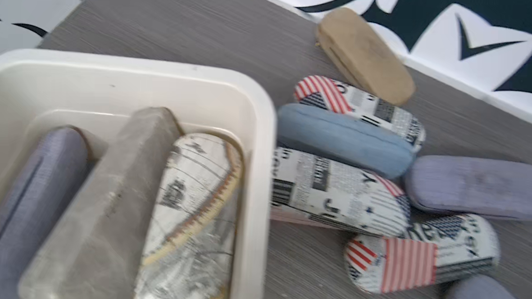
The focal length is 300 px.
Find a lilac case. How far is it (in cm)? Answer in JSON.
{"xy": [498, 189], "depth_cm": 33.0}
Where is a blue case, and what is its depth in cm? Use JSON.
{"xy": [324, 133], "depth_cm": 33.6}
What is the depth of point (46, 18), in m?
0.51
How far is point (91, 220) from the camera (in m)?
0.19
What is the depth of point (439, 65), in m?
0.45
